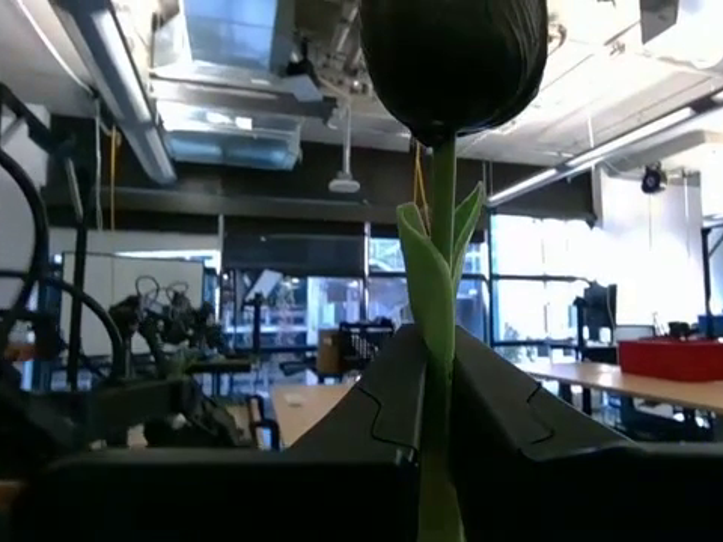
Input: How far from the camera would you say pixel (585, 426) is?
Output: 0.06 metres.
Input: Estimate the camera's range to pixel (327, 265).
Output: 4.51 metres.
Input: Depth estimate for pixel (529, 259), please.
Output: 4.72 metres.
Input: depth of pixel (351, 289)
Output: 4.48 metres.
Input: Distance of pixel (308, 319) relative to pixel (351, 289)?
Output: 0.48 metres.
